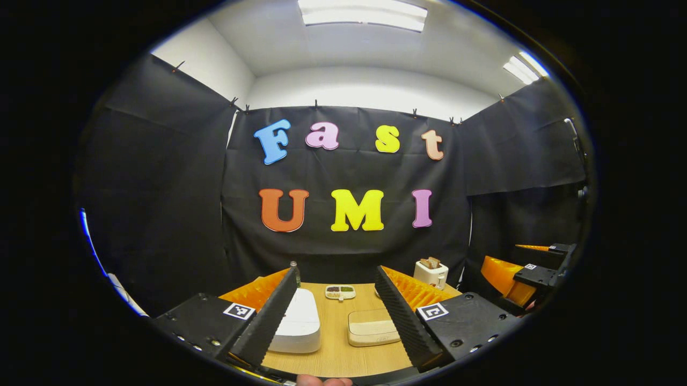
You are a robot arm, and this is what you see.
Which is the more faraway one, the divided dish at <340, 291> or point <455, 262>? point <455, 262>
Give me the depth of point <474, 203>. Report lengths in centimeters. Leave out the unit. 98.1
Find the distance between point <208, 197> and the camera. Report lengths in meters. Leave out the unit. 0.787
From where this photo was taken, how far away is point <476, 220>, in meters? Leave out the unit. 0.939
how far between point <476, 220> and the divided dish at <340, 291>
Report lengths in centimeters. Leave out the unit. 105.3
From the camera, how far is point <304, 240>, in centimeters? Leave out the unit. 98.5
